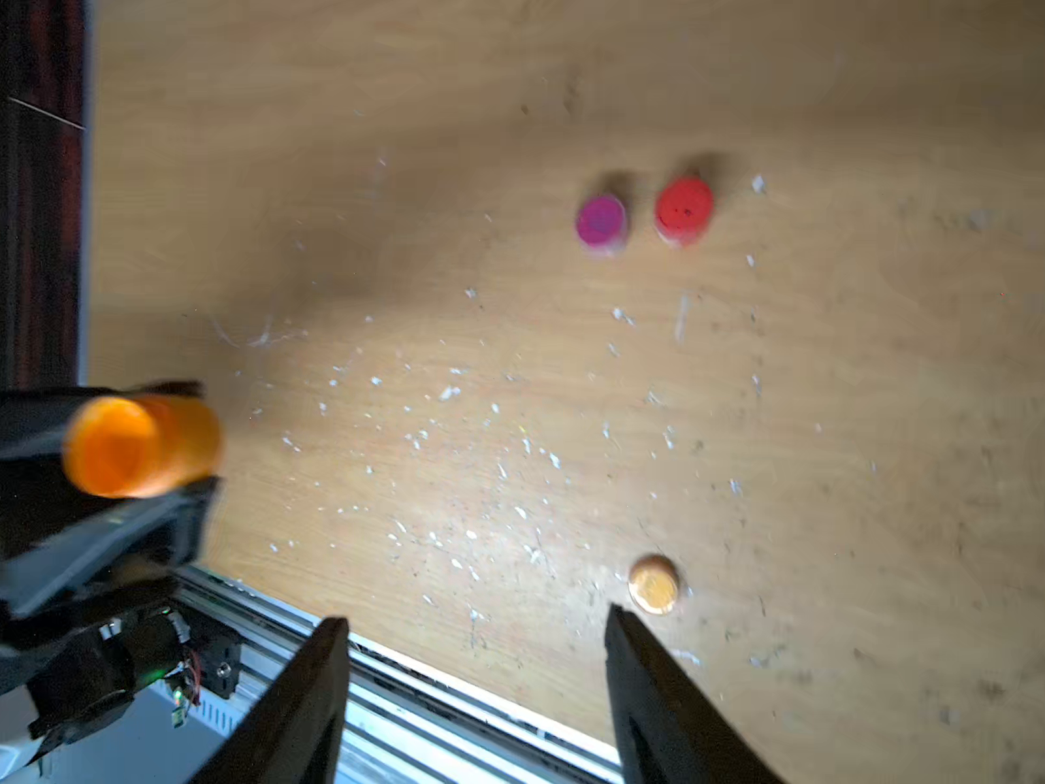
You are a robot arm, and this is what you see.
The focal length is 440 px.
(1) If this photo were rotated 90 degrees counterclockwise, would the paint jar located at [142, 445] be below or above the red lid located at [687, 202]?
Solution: below
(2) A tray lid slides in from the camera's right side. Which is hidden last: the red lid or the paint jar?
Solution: the paint jar
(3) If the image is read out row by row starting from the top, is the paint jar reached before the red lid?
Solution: no
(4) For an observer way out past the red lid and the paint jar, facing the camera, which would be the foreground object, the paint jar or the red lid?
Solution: the red lid
